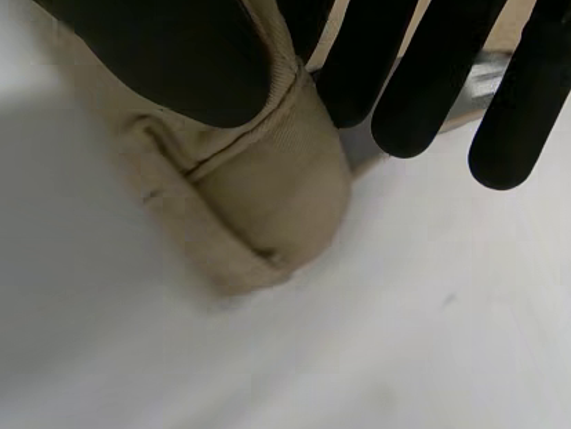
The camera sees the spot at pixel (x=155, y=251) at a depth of 18.3 cm.
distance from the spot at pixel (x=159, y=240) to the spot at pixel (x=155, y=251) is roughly 0.4 cm
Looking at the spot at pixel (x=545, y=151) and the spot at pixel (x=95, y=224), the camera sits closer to the spot at pixel (x=95, y=224).
